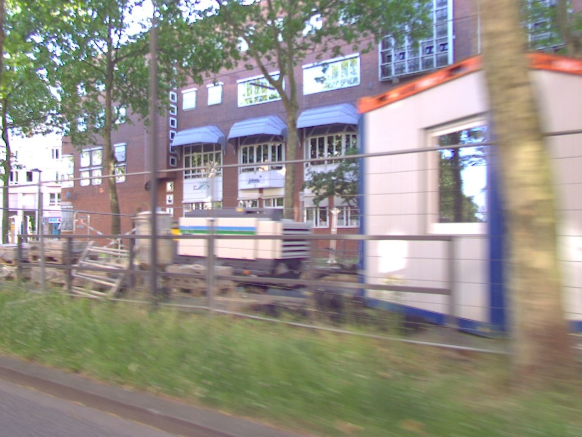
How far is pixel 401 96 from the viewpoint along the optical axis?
6541mm

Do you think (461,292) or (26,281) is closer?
(461,292)

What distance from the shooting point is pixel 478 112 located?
5.56m

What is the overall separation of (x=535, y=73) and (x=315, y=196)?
3011cm

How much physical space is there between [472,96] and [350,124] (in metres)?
27.9

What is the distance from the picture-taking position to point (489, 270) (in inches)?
208

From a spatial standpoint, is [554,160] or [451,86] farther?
[451,86]

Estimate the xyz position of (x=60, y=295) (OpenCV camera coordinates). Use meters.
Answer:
(-3.56, 1.16, 7.74)

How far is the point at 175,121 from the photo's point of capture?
135 feet

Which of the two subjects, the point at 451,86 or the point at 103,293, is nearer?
the point at 451,86

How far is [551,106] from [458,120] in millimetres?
1655

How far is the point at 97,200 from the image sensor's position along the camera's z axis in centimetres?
4617

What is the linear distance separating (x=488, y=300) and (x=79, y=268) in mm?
5881

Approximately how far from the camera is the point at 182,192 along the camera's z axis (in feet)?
133

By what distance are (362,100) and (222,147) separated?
31.8 m

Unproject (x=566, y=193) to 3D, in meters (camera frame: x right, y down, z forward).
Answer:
(2.02, -0.18, 4.08)

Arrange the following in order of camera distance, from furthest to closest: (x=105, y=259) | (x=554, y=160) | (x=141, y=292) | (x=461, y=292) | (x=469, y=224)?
(x=105, y=259), (x=141, y=292), (x=469, y=224), (x=461, y=292), (x=554, y=160)

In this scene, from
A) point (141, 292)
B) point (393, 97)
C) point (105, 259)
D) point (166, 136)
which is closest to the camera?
point (393, 97)

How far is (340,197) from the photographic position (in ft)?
109

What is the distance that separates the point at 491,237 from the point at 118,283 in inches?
229

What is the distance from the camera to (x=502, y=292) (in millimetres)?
5128

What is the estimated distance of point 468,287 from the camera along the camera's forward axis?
5.50 meters

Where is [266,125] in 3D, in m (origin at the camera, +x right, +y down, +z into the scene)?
(-1.63, -5.95, 34.62)
